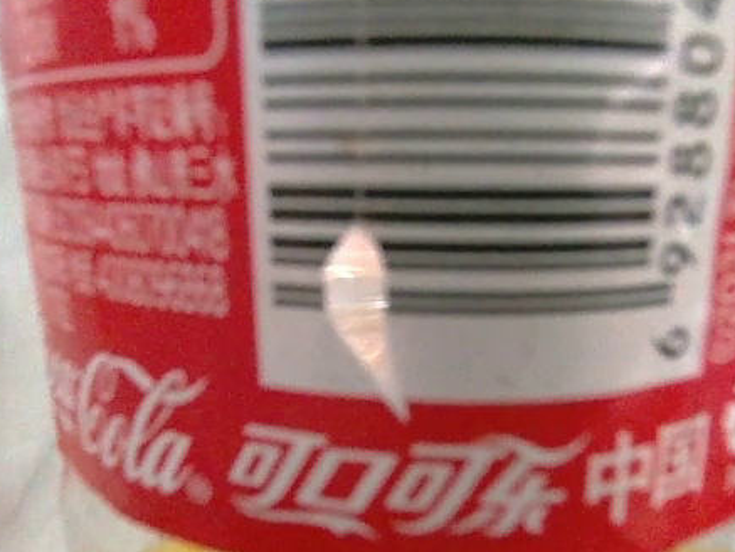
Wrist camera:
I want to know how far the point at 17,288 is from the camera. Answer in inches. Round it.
14 inches

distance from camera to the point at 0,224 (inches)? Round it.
15 inches

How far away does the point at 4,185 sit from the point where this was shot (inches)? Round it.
16 inches

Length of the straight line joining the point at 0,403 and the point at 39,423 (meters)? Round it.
0.02 meters

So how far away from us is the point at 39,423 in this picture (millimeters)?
332 millimeters

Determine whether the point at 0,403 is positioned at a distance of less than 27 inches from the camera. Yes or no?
yes

